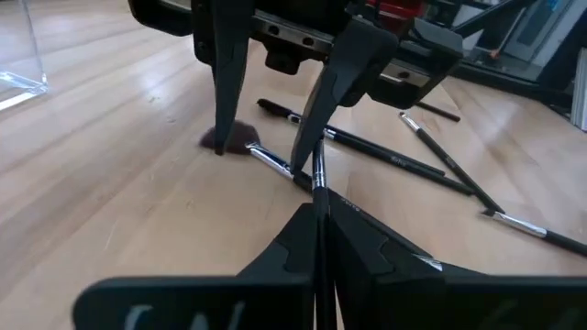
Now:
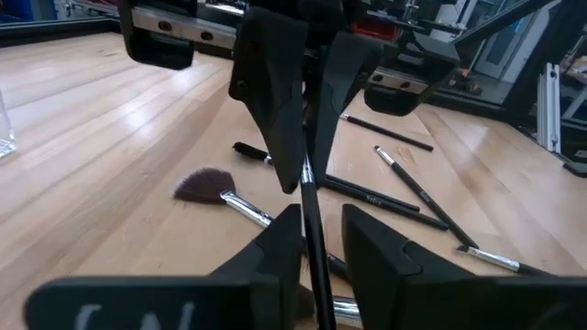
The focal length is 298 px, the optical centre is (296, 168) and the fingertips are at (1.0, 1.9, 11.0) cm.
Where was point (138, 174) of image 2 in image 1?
[164, 121]
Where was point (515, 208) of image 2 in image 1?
[545, 181]
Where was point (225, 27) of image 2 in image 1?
out of view
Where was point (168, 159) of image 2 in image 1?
[193, 109]
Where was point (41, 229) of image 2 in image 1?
[72, 165]
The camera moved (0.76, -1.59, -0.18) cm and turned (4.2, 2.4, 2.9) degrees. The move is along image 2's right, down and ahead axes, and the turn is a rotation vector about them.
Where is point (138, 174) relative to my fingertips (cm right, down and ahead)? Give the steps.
Match in image 1: (164, 121)
Lens distortion: small
Corrected for the turn = (164, 121) rotated by (-4.2, -2.4, -2.9) degrees = (148, 150)
Shift in y = 150 - 174 = -24 px
Pixels from centre = 150 - 168 = -18 px
Depth = (focal length · move down - pixels from centre · move ahead) / shift = (298 · (-1.59) - (-18) · (-0.18)) / (-24) = (-473.82 - 3.24) / (-24) = -477.06 / (-24) = 19.9 cm
Right of the camera = (x - centre x) · depth / focal length = (138 - 296) · 19.9 / 298 = -10.6 cm
Down from the camera = (y - centre y) · depth / focal length = (174 - 168) · 19.9 / 298 = 0.4 cm
Offset = (right, down, depth) - fingertips = (-10.6, 0.4, 19.9) - (1.0, 1.9, 11.0) = (-11.6, -1.5, 8.9) cm
Between the fingers? no
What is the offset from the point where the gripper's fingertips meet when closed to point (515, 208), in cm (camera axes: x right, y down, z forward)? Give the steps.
Match in image 1: (545, 181)
Lens distortion: small
Corrected for the turn = (545, 181) rotated by (-4.2, -2.4, -2.9) degrees = (526, 190)
Shift in y = 190 - 208 = -18 px
Pixels from centre = 190 - 168 = 22 px
Depth = (focal length · move down - pixels from centre · move ahead) / shift = (298 · (-1.59) - 22 · (-0.18)) / (-18) = (-473.82 - (-3.96)) / (-18) = -469.86 / (-18) = 26.1 cm
Right of the camera ≈ 19.5 cm
Down from the camera ≈ 3.6 cm
Offset = (right, down, depth) - fingertips = (19.5, 3.6, 26.1) - (1.0, 1.9, 11.0) = (18.5, 1.7, 15.1) cm
Between the fingers? no
